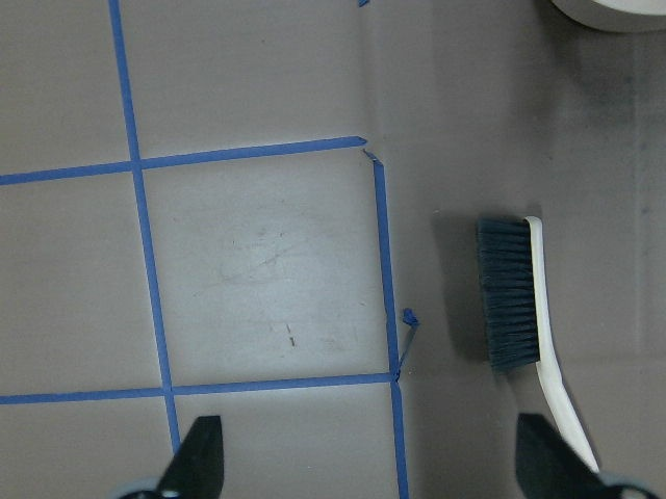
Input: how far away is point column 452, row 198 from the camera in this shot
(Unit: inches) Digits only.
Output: 18.3
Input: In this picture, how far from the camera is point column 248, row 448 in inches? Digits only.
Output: 20.2
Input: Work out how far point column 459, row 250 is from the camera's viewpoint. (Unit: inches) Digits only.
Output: 18.6
